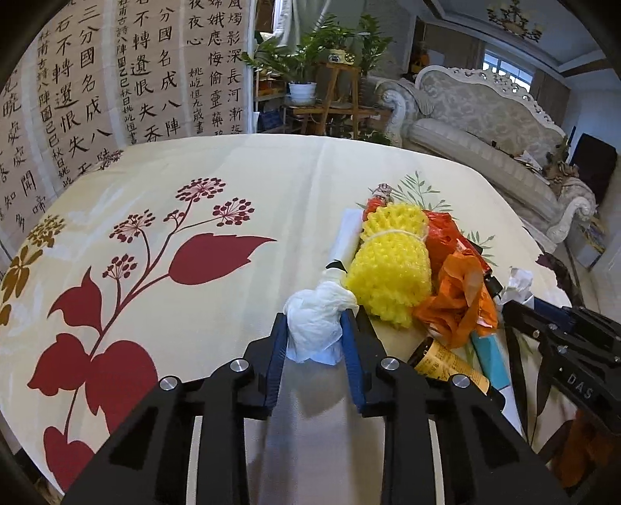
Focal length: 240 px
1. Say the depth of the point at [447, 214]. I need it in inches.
6.4 in.
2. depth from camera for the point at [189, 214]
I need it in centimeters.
20.5 cm.
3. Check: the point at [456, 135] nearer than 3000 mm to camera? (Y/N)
Y.
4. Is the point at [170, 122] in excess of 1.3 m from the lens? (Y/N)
N.
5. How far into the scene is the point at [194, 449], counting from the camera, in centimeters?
8.1 cm.
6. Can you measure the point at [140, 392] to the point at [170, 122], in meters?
0.980 m.
